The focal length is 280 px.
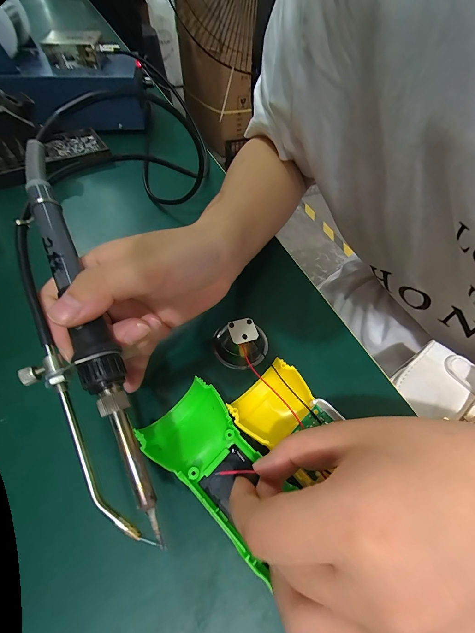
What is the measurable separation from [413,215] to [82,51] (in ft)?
1.57

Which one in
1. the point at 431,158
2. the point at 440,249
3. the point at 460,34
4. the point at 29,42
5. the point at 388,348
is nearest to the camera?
the point at 460,34

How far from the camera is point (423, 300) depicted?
230 mm

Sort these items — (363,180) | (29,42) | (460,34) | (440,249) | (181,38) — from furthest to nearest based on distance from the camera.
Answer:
1. (181,38)
2. (29,42)
3. (363,180)
4. (440,249)
5. (460,34)

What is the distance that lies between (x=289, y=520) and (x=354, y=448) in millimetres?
39

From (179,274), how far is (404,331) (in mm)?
242

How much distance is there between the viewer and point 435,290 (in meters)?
0.21

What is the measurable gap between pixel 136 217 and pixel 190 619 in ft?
1.10

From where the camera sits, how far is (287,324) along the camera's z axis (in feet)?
0.81

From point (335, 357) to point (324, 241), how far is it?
125.3 centimetres

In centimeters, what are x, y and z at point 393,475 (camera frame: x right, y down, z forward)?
(5.3, 5.4, 9.6)

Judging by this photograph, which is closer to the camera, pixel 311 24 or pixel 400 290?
pixel 311 24

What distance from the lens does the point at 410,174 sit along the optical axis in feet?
0.57

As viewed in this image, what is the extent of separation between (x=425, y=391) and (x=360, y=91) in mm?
216

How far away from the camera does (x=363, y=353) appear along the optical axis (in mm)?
229

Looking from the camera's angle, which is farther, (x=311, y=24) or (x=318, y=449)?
(x=311, y=24)

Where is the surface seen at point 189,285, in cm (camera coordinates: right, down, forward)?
(-2.8, -1.8, 16.3)

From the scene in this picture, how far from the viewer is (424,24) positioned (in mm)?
141

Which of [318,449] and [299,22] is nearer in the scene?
[318,449]

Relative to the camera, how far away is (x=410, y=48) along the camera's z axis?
0.497 feet

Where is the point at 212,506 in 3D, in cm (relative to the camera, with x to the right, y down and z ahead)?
(-1.3, 10.1, 14.8)

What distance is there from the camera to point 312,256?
4.358ft

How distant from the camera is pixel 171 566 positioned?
5.94 inches
